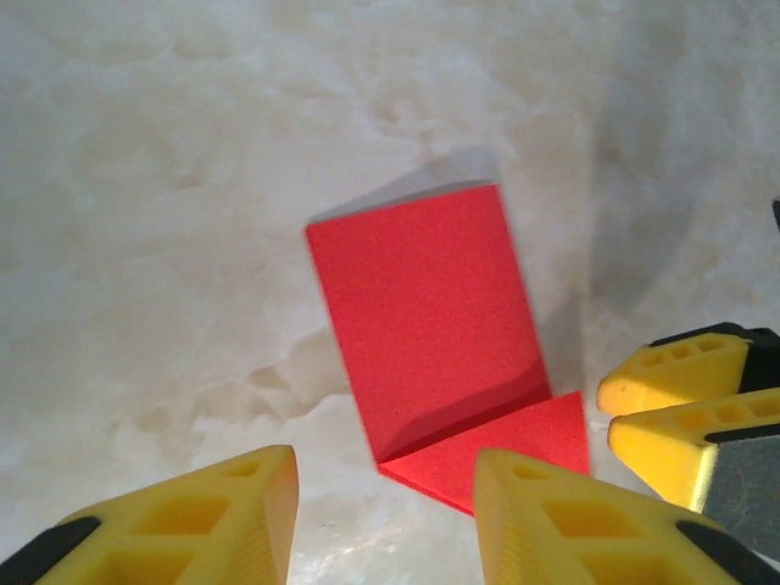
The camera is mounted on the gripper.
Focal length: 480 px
the red paper located at (421, 280) left-right relation to gripper = right
camera depth of the red paper located at (421, 280) = 200 millimeters
